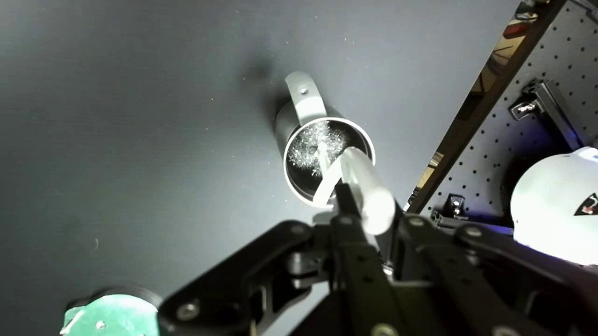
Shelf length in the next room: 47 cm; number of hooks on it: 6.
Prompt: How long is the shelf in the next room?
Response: The shelf in the next room is 47 cm long.

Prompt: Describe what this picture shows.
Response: A black gripper holds a white object over a metal mug on a dark grey surface, with a perforated panel and a white rounded object off to the right.

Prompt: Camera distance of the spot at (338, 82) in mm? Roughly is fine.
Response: 515 mm

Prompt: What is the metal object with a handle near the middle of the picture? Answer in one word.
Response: Mug

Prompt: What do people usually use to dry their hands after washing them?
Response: A towel

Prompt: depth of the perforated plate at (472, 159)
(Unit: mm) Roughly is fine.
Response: 562 mm

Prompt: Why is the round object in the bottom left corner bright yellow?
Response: It's green, not yellow.

